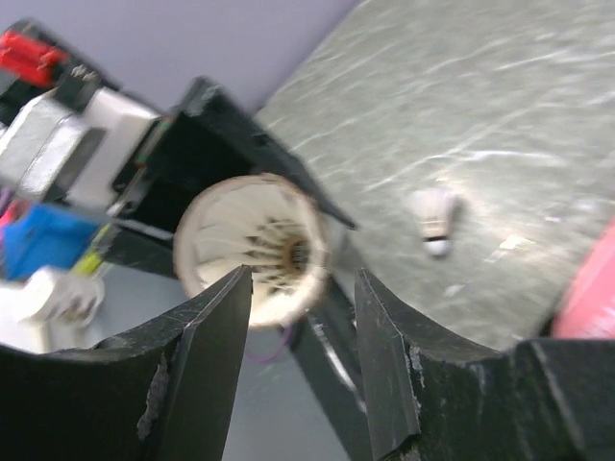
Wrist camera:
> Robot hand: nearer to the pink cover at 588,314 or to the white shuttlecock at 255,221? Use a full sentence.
Of the pink cover at 588,314 and the white shuttlecock at 255,221, the one closer to the gripper's fingertips is the white shuttlecock.
